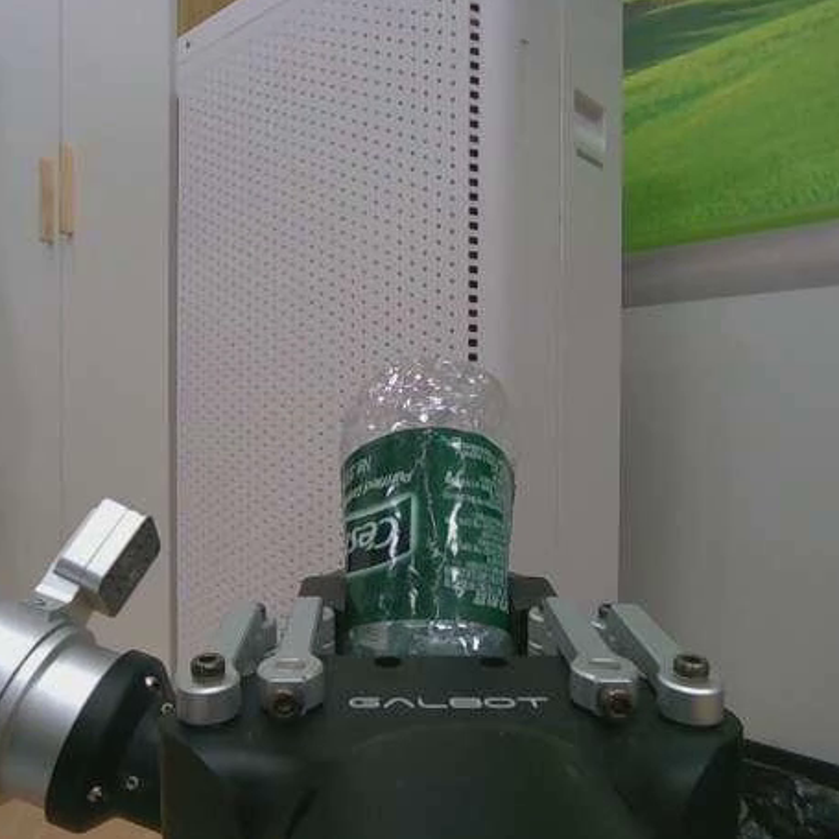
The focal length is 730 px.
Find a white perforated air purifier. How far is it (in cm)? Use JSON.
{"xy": [402, 144], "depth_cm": 73.7}
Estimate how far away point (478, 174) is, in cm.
68.2
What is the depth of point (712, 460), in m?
1.040
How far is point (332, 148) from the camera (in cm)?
80.9
